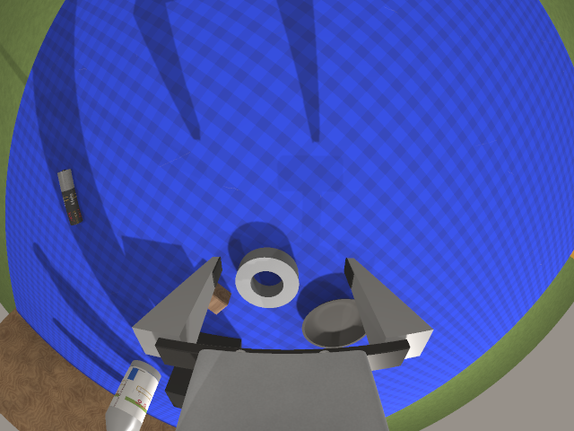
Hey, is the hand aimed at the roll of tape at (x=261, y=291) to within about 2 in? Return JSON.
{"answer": false}
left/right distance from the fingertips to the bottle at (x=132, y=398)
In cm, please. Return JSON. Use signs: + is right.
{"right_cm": -24.4}
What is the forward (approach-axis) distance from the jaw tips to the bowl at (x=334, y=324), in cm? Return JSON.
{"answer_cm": 5.5}
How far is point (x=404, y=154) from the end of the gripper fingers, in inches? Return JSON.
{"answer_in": 5.7}
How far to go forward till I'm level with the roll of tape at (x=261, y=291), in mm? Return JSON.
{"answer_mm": 48}
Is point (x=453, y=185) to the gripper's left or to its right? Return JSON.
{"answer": "right"}
